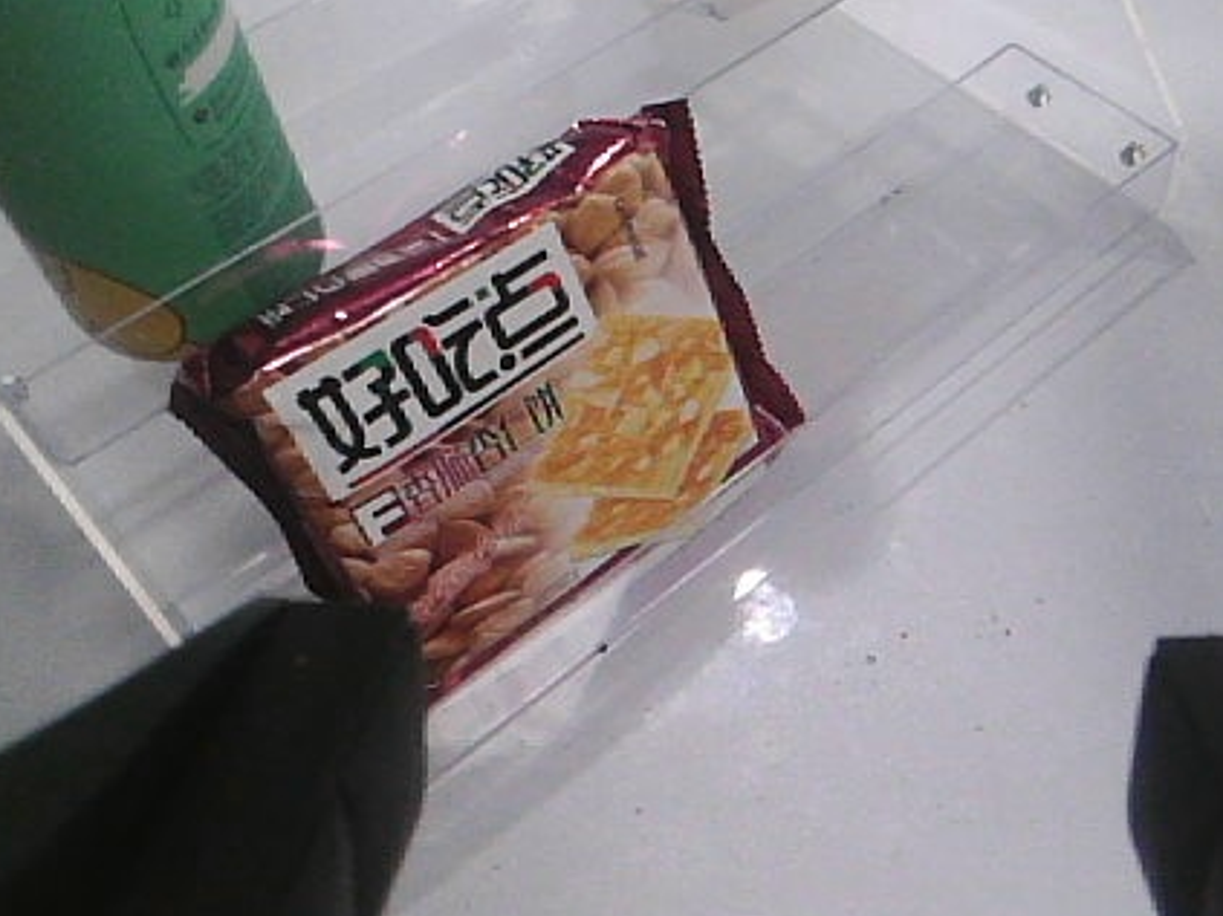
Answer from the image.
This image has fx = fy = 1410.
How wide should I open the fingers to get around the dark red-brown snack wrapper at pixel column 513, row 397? Roughly 13.5cm
